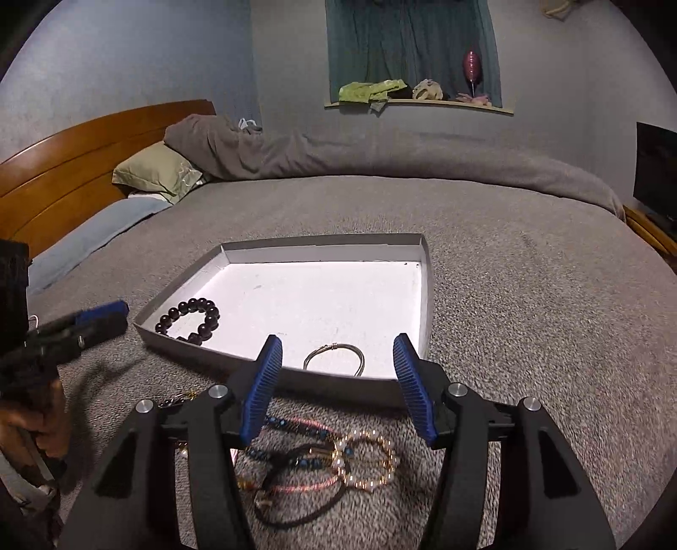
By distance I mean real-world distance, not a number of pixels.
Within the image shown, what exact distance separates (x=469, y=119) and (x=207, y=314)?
88.80 inches

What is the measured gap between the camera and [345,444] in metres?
0.124

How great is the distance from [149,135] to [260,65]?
145.7 centimetres

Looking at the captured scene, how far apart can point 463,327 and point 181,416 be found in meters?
0.219

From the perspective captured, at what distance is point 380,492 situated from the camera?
106 millimetres

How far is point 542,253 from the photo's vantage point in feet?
0.958

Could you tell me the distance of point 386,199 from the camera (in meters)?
0.550

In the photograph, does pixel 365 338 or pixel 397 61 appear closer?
pixel 365 338

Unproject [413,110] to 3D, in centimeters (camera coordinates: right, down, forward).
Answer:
(63.4, -136.7, 174.3)

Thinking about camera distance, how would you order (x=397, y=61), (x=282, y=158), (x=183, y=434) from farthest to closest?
(x=397, y=61) → (x=282, y=158) → (x=183, y=434)

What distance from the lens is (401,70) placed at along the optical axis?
6.350ft

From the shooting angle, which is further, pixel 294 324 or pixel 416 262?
pixel 416 262

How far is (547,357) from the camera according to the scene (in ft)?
0.513

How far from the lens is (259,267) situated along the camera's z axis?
350 mm

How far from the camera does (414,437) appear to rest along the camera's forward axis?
0.134 meters

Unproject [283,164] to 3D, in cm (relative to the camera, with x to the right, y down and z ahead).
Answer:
(-18.5, -40.3, 85.4)

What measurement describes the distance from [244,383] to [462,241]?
35.3cm

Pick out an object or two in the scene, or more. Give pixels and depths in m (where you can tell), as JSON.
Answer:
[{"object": "wooden headboard", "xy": [76, 157]}, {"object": "pillow", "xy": [157, 171], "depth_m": 0.872}, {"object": "shallow white tray", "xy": [427, 292], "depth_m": 0.208}, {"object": "thin silver bangle", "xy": [337, 358]}, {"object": "black bead bracelet", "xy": [191, 320]}, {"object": "rolled grey duvet", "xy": [381, 157], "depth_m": 0.727}]
